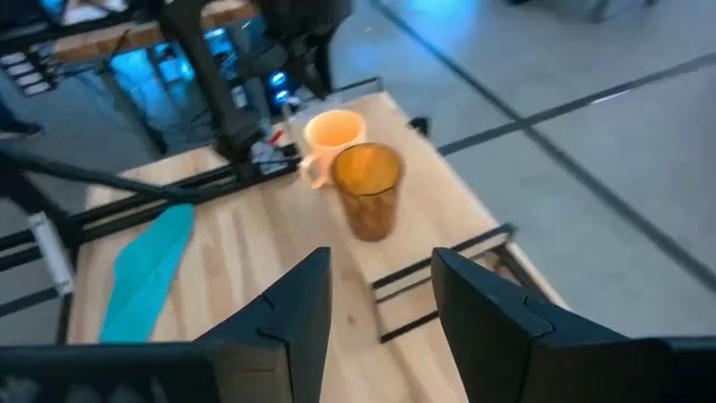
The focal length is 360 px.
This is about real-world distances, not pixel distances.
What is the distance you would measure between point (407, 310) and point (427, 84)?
2.220 metres

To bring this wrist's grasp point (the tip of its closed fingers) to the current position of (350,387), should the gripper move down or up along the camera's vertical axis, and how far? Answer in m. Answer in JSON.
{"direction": "down", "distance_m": 0.251}

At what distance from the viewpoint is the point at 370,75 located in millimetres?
2667

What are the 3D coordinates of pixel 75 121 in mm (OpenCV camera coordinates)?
(-1828, -513, 2349)

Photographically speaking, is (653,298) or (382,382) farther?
(653,298)

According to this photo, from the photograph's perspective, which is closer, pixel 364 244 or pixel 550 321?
pixel 550 321

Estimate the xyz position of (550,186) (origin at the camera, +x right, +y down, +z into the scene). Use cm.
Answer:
(99.1, -7.1, 184.9)

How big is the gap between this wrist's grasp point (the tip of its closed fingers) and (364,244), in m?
0.396

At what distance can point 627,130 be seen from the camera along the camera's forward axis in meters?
2.091

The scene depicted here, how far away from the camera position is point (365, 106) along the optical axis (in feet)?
2.314

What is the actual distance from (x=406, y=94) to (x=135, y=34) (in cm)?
161.5

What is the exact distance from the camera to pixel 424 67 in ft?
8.807

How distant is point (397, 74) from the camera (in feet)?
8.710

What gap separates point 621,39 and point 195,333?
3450 millimetres

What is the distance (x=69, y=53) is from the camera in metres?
1.334

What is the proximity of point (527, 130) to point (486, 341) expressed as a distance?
7.669 feet

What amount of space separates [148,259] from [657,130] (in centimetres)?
258.7

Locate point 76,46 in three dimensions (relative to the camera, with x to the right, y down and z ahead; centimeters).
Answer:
(-103.3, -56.8, 133.3)

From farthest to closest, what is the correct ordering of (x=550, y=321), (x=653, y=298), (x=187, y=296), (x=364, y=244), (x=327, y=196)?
(x=653, y=298) > (x=187, y=296) > (x=327, y=196) > (x=364, y=244) > (x=550, y=321)

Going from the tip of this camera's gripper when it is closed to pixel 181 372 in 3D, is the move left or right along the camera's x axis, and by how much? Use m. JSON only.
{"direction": "left", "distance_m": 0.027}

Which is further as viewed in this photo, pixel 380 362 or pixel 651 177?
pixel 651 177

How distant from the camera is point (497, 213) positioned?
175.5 centimetres

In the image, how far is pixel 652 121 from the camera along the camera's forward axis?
2.125 meters

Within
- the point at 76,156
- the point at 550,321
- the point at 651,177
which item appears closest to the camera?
the point at 550,321

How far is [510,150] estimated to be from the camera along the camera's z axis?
2041mm

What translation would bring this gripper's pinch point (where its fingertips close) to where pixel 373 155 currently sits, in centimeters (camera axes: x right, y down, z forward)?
(1.1, -7.6, 35.5)

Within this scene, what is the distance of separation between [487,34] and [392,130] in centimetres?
277.9
